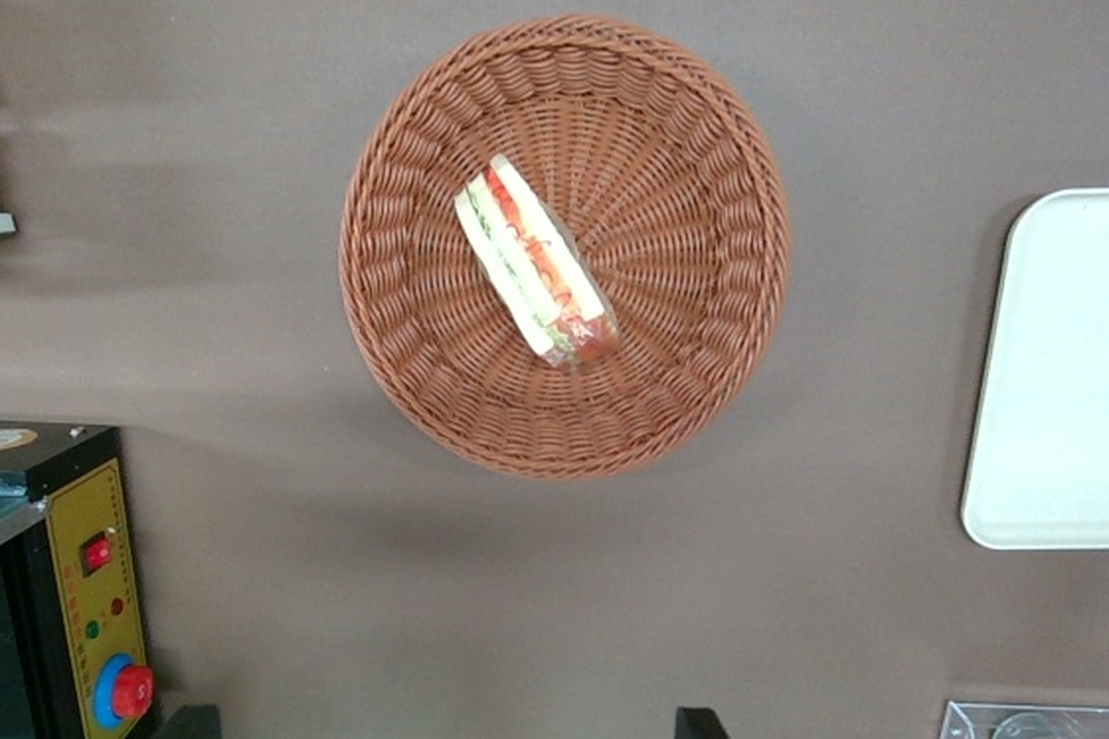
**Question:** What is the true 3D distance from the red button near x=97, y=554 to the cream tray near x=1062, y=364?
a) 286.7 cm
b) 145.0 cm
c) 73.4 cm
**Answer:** c

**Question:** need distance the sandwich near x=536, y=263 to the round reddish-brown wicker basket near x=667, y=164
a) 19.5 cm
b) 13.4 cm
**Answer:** b

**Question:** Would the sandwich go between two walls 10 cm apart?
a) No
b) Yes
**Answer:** b

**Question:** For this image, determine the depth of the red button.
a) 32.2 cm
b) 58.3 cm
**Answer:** b

